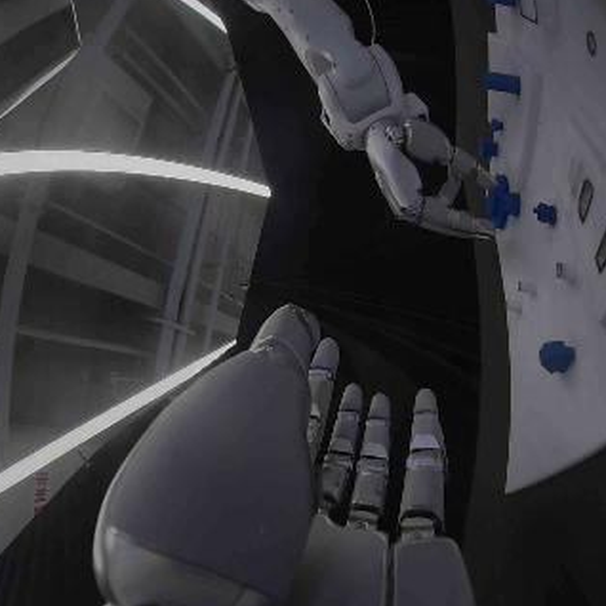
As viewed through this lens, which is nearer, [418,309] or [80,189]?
[418,309]

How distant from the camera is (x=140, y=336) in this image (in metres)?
2.20

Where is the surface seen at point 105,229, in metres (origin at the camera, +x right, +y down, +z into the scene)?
(-1.672, -0.581, 1.836)

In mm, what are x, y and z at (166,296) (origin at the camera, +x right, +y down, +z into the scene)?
(-1296, -80, 2292)

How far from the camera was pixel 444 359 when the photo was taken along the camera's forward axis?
92.5 cm

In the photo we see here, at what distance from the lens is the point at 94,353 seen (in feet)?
6.14

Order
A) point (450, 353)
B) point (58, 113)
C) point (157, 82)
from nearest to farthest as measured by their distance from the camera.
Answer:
point (450, 353) < point (58, 113) < point (157, 82)

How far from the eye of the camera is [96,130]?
1728 mm

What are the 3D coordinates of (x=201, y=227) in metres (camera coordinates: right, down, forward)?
(-1.071, -0.676, 2.656)

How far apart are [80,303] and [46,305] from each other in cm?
30.6

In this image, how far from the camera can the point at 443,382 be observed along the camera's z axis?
0.86 metres

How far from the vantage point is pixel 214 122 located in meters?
2.99

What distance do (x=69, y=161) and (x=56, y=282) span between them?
0.98 meters

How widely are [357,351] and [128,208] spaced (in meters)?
2.25

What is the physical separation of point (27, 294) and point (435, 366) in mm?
2591

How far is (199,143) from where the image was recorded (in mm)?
2890

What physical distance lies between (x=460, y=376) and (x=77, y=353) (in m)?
2.76

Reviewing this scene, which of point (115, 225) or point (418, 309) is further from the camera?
point (115, 225)

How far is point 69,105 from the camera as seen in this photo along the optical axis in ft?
4.80

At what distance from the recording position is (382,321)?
1154 mm

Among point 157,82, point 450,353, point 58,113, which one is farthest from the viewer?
point 157,82

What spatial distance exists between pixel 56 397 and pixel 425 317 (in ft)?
9.23

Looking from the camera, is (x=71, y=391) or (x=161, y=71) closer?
(x=71, y=391)
